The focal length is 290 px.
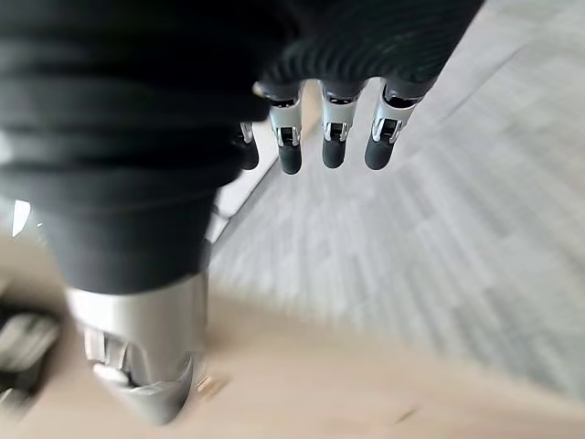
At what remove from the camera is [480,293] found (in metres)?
0.723

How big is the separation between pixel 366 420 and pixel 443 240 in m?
0.846

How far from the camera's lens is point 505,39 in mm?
966

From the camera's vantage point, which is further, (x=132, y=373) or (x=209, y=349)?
(x=209, y=349)

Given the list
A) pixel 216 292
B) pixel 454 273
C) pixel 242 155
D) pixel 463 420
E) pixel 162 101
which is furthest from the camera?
pixel 454 273

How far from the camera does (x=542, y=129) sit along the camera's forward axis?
780mm

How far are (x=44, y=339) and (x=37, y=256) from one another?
0.087ft

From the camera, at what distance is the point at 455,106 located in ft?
3.342

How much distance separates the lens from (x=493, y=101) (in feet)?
2.995

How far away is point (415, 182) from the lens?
3.355 ft

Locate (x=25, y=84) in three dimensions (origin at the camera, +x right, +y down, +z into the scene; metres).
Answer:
(-0.036, -0.021, 0.042)

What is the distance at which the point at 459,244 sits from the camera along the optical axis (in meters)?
0.814

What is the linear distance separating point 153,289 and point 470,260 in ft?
2.946

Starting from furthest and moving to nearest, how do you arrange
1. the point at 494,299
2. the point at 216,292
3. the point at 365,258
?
the point at 365,258
the point at 494,299
the point at 216,292

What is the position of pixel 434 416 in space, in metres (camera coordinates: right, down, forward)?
(0.079, 0.092, 0.146)

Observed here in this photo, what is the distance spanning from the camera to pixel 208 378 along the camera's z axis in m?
0.107

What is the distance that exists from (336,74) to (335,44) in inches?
0.55

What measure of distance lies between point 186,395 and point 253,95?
0.264 feet

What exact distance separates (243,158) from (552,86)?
114.4 cm

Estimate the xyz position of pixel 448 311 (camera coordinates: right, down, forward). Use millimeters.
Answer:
(450, 205, 762)

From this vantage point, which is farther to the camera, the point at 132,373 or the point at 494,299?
the point at 494,299

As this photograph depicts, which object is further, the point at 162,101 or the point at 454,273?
the point at 454,273

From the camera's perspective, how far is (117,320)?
61 millimetres
